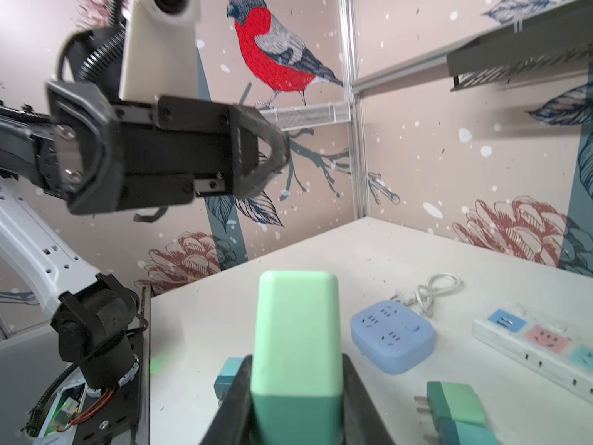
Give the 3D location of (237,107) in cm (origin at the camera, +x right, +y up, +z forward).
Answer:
(-4.3, 7.8, 18.7)

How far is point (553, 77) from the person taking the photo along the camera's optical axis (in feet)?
1.549

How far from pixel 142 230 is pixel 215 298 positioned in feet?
0.892

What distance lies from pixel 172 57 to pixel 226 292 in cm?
50.0

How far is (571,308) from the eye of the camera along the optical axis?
15.77 inches

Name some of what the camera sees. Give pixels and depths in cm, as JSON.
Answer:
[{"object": "plug", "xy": [296, 352], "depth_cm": 7.2}]

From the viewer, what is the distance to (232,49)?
0.687 m

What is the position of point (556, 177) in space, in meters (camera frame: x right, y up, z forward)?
(0.504, 0.083, 0.502)

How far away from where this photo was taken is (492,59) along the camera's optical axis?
40.3 cm

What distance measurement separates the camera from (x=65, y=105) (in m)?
0.124

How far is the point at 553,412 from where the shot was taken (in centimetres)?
27.6

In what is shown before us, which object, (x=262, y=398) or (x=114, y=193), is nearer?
(x=262, y=398)

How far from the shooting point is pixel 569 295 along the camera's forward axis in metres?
0.426

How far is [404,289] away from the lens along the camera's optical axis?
509 millimetres

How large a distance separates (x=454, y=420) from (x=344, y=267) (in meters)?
0.375

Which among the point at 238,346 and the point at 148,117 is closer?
the point at 148,117

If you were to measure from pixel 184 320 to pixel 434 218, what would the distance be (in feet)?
2.258

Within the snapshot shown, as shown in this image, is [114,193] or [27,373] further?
[27,373]
